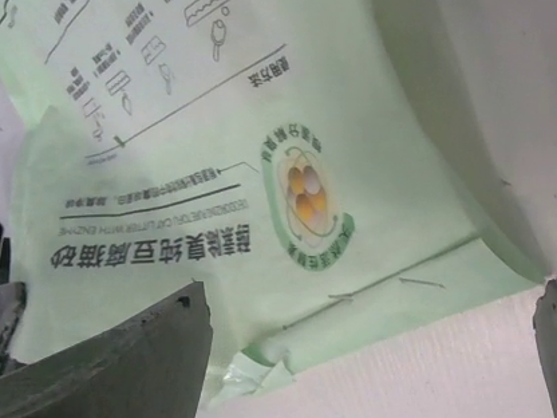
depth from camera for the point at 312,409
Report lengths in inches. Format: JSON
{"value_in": 9.7}
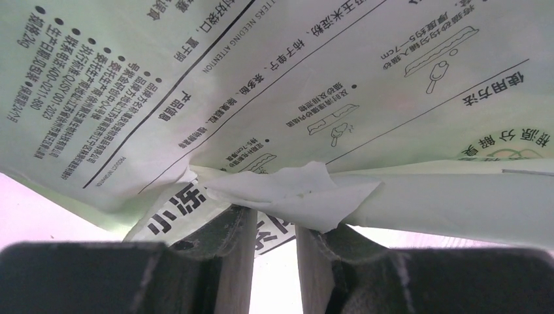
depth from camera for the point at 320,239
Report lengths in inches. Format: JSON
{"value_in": 3.1}
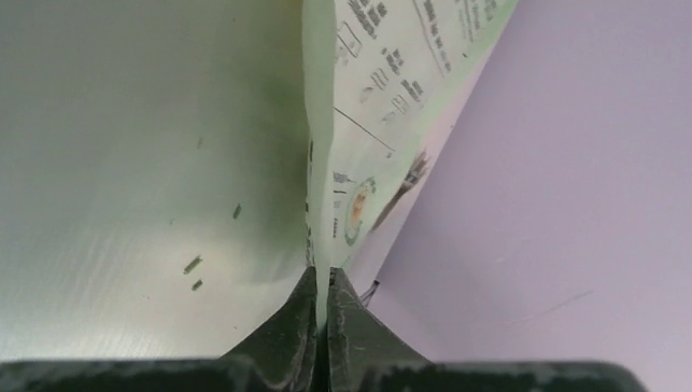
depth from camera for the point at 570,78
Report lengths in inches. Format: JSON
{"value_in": 28.5}
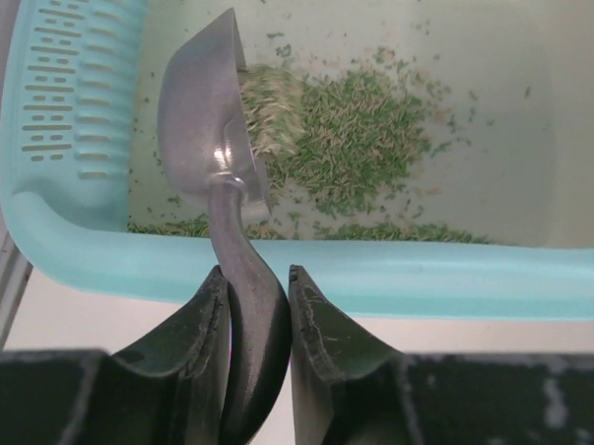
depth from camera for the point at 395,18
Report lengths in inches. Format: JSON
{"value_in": 16.2}
